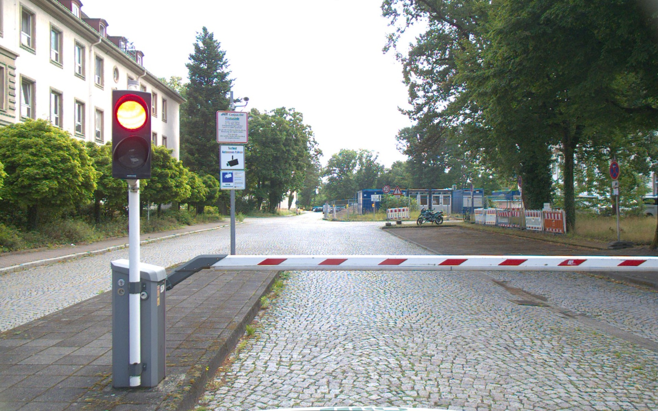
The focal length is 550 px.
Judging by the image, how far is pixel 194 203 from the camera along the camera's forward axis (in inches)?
1983

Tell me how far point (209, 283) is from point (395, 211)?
43.1 m

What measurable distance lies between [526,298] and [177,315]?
22.2ft

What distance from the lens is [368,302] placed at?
30.3 feet

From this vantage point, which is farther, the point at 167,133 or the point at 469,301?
the point at 167,133

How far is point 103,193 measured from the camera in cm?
2743

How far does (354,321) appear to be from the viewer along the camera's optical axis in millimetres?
7638

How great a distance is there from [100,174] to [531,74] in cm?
1704

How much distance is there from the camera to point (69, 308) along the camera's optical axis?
28.1 feet

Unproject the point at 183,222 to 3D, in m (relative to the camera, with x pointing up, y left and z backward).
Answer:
(-1.48, 11.78, -43.33)

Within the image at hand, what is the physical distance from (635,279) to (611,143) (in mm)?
15697

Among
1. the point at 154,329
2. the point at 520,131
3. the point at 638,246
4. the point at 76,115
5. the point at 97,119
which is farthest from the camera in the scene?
the point at 97,119

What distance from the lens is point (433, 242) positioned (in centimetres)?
2474

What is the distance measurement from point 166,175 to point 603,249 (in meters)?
23.1

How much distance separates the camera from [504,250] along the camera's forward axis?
19.7 metres

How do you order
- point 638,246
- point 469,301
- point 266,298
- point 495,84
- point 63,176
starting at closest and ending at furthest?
point 266,298 → point 469,301 → point 495,84 → point 638,246 → point 63,176

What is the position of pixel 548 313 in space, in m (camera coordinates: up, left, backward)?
(-1.70, -3.44, -8.88)

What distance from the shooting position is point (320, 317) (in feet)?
26.3

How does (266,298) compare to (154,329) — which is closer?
(154,329)

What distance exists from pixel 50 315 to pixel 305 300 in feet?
12.4

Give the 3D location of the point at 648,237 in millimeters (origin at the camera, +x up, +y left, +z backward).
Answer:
(-1208, -11362, -19992)

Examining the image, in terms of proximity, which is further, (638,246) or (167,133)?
(167,133)

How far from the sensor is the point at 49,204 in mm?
20764
